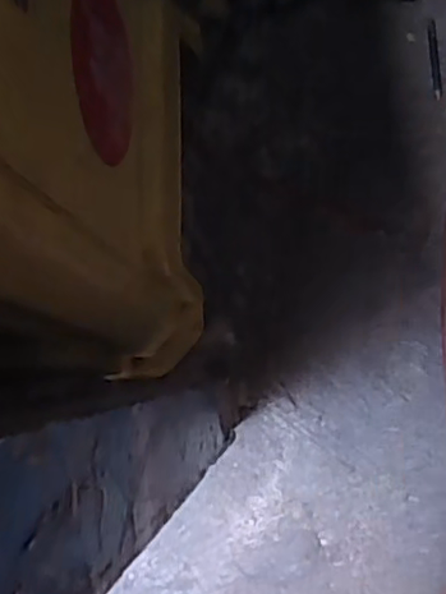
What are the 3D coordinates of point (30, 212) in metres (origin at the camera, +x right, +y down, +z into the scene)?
(-0.090, -0.040, 0.339)

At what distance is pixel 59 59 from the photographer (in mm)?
366

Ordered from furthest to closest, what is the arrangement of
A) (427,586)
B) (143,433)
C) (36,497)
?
1. (427,586)
2. (143,433)
3. (36,497)

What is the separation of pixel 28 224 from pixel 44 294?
0.193 feet

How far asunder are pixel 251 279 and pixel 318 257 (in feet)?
0.223

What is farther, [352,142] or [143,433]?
[352,142]

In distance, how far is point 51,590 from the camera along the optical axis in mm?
178

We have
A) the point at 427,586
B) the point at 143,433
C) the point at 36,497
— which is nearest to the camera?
the point at 36,497

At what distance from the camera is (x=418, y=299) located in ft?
2.166

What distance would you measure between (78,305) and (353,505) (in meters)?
0.341

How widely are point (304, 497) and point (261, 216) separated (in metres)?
0.260

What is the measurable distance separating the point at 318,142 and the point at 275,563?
0.388 m

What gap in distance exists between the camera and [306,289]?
0.680m

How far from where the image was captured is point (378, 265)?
0.671 m

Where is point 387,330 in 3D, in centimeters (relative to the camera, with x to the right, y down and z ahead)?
(15.4, 3.0, 66.7)

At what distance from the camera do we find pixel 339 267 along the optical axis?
67.7 cm

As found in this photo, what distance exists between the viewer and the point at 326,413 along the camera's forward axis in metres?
0.663

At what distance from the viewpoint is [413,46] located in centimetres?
68.1

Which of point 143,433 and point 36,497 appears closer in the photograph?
point 36,497

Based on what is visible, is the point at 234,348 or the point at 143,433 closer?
the point at 143,433

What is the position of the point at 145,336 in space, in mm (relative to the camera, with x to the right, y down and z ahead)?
(-63, 31, 600)

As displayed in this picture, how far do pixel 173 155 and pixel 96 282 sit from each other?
16.0 centimetres

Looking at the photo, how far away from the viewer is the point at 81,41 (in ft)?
1.306
